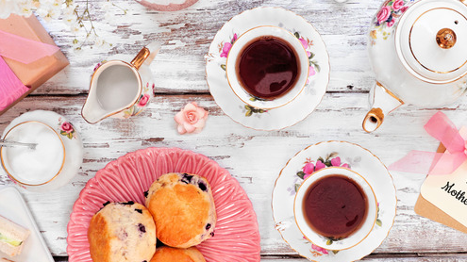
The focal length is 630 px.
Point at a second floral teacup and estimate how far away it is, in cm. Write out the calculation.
Pixel: (335, 208)
Endpoints: (293, 204), (376, 212)
Apparent size = √((376 − 293)² + (212 − 204)²) = 83 px
True size ≈ 10.2 cm
Distance = focal length × true size ÷ apparent size = 630 × 10.2 ÷ 83 = 77.4 cm
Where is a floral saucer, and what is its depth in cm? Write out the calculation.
Pixel: (320, 162)
Endpoints: (274, 216), (392, 179)
Apparent size = √((392 − 274)² + (216 − 179)²) = 124 px
True size ≈ 15.4 cm
Distance = focal length × true size ÷ apparent size = 630 × 15.4 ÷ 124 = 78.2 cm
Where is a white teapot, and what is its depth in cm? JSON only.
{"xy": [427, 45], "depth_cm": 61.3}
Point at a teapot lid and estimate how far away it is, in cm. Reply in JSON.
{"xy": [439, 40], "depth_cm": 59.7}
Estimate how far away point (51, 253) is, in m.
0.799
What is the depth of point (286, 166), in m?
0.768
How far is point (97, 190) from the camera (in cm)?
75.9
